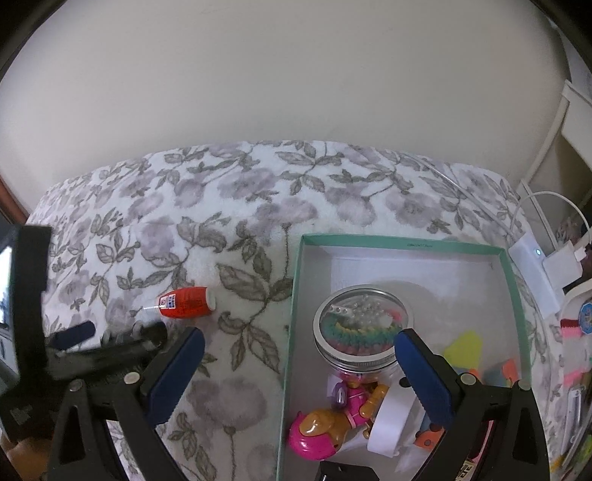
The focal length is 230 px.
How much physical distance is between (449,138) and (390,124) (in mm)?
110

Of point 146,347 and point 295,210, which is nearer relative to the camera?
point 146,347

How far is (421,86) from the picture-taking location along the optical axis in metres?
0.255

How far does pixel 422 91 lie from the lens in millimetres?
260

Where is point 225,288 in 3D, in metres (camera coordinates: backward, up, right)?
(-0.208, -0.044, -0.066)

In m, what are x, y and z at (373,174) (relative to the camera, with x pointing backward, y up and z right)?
(-0.290, 0.089, 0.103)

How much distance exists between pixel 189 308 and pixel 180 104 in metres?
0.341

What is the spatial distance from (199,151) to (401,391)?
41.1cm

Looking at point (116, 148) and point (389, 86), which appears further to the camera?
point (116, 148)

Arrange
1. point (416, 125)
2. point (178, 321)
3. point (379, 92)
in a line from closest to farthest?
1. point (178, 321)
2. point (379, 92)
3. point (416, 125)

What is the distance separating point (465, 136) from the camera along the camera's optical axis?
0.962ft

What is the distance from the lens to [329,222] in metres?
0.245

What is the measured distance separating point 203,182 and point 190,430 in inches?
11.58

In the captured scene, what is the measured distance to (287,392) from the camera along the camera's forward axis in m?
0.135

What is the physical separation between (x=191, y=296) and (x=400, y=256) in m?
0.197

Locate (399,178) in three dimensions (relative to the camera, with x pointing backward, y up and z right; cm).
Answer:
(-28.7, 8.7, 14.0)

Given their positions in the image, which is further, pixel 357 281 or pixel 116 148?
pixel 116 148

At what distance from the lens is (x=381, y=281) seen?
201mm

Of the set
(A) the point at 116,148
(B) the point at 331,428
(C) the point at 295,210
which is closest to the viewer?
(B) the point at 331,428

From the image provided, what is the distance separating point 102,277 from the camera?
0.221 meters

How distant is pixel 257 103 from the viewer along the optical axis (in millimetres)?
317

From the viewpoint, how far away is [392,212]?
25.1cm

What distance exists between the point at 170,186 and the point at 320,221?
0.228 metres
